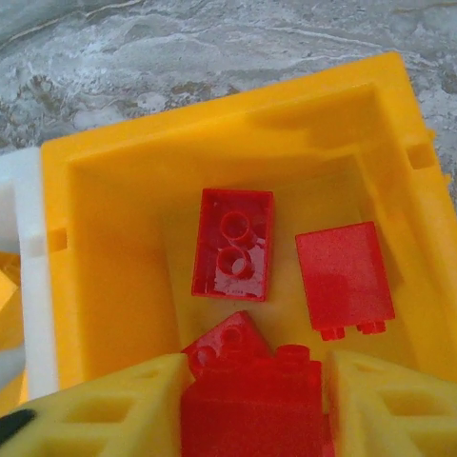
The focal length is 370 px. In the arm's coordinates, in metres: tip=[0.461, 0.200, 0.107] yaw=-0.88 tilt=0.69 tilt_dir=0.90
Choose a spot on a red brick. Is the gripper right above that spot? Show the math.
Red brick: at (252, 419)
Spot straight below the gripper: (257, 369)
Offset right in the picture ≈ 0.001 m
Offset up in the picture ≈ -0.008 m
Picture right, in the arm's axes = (cos(yaw), sin(yaw)) = (cos(-0.88), sin(-0.88)) = (0.637, -0.771)
Picture up, in the arm's axes = (-sin(yaw), cos(yaw)) = (0.771, 0.637)
Move = offset right · picture right + offset up · picture up = 0.001 · (0.637, -0.771) + (-0.008) · (0.771, 0.637) = (-0.006, -0.006) m
Target = tip + move = (0.461, 0.200) + (-0.006, -0.006) = (0.455, 0.194) m
Length of the move = √((-0.006)² + (-0.006)²) = 0.008 m
Lined up (within 0.02 m)? 0.008 < 0.02, so yes
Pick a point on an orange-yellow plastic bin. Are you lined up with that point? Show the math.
Orange-yellow plastic bin: at (233, 142)
Spot straight below the gripper: (257, 369)
Offset right in the picture ≈ -0.010 m
Offset up in the picture ≈ 0.072 m
Picture right, in the arm's axes = (cos(yaw), sin(yaw)) = (cos(-0.88), sin(-0.88)) = (0.637, -0.771)
Picture up, in the arm's axes = (-sin(yaw), cos(yaw)) = (0.771, 0.637)
Move = offset right · picture right + offset up · picture up = -0.010 · (0.637, -0.771) + 0.072 · (0.771, 0.637) = (0.049, 0.054) m
Target = tip + move = (0.461, 0.200) + (0.049, 0.054) = (0.510, 0.254) m
Length of the move = √(0.049² + 0.054²) = 0.073 m
Lined up (within 0.02 m)? 0.073 ≥ 0.02, so no
